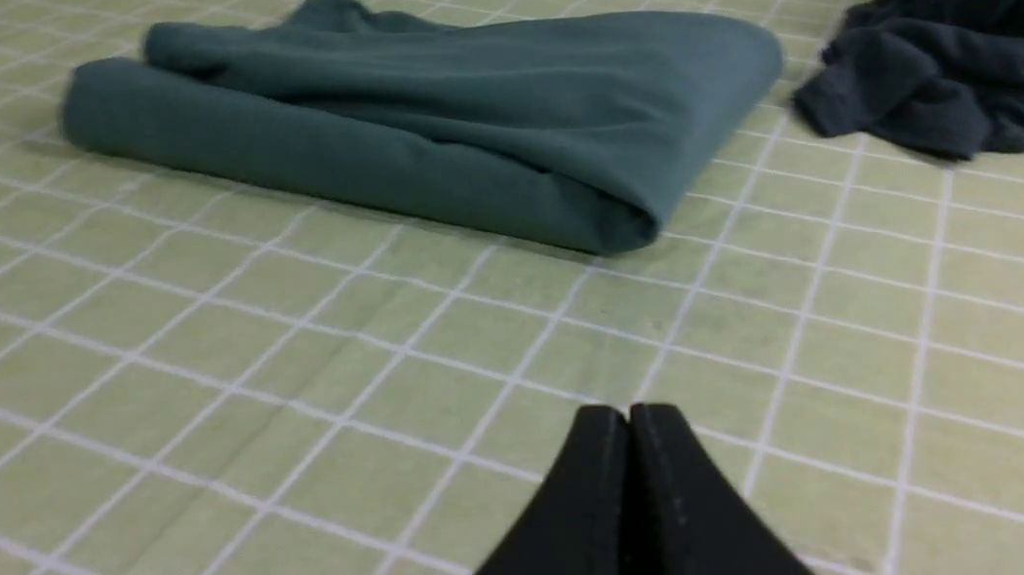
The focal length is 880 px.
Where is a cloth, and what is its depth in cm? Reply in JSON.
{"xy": [531, 130], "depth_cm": 38.8}
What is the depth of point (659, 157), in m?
0.37
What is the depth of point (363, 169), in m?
0.40
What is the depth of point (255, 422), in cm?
31.0
